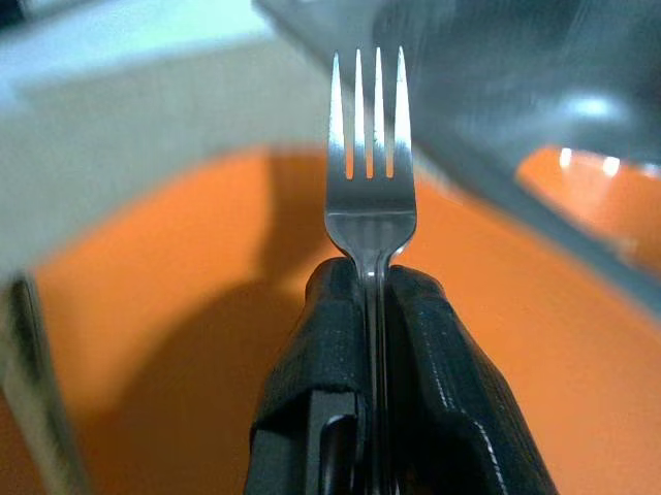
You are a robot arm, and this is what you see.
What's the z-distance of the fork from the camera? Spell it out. twelve centimetres
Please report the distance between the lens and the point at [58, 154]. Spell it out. nineteen centimetres
